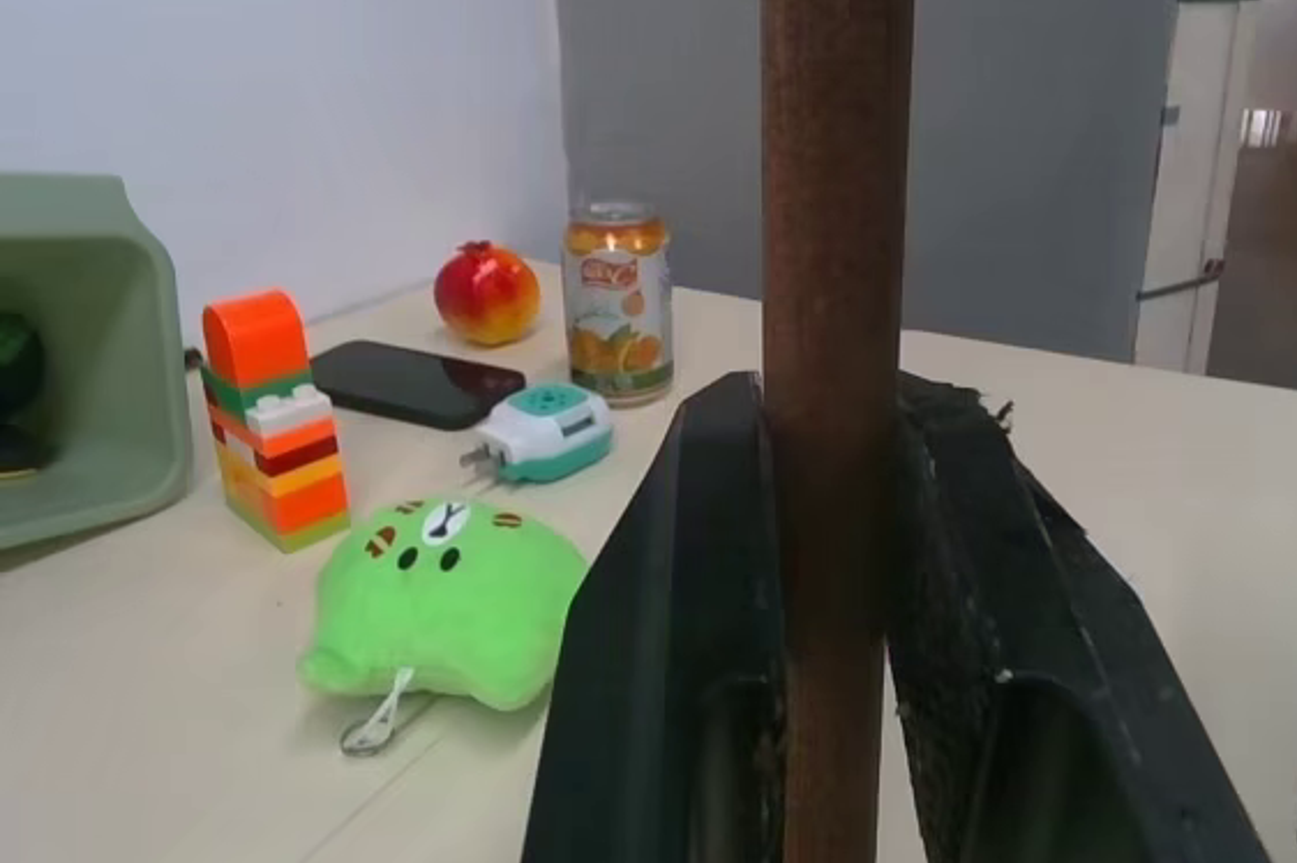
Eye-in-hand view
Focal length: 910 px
Which of the image's two halves, left or right, should you print if you want the green plush toy out of the print?

right

Of the statements the red fruit at <485, 294> is nearer or the green plush toy is nearer, regarding closeness to the lens, which one holds?

the green plush toy is nearer

Would a camera move just long enough to touch the red fruit at <485, 294> be too short to touch the green plush toy?

no

